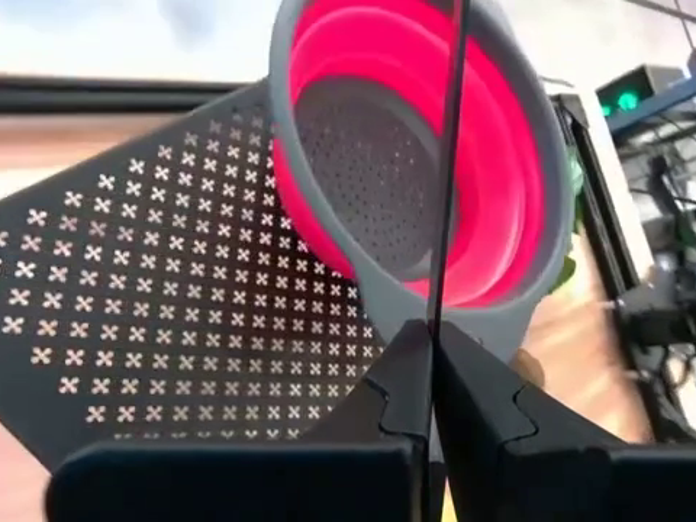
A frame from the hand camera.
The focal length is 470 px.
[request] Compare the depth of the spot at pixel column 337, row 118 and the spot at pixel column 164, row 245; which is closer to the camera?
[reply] The spot at pixel column 164, row 245.
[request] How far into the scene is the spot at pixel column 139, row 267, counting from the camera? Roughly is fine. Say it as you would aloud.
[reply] Two hundred twenty-six millimetres.
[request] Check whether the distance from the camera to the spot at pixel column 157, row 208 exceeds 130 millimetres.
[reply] Yes.
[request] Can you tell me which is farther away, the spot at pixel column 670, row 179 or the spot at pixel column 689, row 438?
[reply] The spot at pixel column 670, row 179.
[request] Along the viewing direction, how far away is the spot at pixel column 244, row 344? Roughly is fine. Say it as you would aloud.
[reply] Two hundred forty-two millimetres.
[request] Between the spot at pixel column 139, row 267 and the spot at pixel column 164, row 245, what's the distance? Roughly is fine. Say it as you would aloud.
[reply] Sixteen millimetres.
